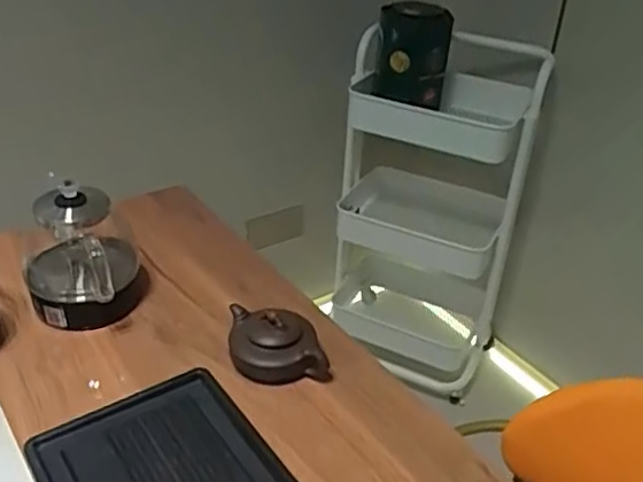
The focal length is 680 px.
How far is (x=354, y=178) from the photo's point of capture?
1.940m

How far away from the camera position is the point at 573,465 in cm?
85.3

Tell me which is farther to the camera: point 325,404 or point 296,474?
point 325,404

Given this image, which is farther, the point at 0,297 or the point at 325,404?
the point at 0,297

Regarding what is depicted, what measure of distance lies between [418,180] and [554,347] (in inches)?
31.53

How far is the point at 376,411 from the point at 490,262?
1.042 m

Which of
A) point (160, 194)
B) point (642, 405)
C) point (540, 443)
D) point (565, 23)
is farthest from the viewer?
point (565, 23)

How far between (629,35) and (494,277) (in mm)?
709

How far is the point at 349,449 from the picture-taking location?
0.730m

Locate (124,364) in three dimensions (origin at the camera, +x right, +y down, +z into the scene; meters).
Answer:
(-0.269, 0.168, 0.922)

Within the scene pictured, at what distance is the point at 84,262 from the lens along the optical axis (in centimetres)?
88.8

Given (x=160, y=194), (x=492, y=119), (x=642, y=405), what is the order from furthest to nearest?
1. (x=492, y=119)
2. (x=160, y=194)
3. (x=642, y=405)

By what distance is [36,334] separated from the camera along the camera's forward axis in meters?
0.882

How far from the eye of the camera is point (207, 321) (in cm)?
90.8

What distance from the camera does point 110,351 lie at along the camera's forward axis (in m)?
0.908

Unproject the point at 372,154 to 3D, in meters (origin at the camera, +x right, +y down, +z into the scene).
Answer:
(0.138, -0.235, 1.831)

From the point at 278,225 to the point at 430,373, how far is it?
0.591 m

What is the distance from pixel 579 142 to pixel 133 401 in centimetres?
153.9

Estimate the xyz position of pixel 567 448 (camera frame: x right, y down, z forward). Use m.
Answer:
(0.310, 0.261, 0.852)

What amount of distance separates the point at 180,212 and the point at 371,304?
1251 millimetres

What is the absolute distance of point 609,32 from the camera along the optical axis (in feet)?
5.667

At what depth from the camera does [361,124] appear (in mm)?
1741

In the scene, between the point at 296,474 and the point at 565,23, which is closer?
the point at 296,474
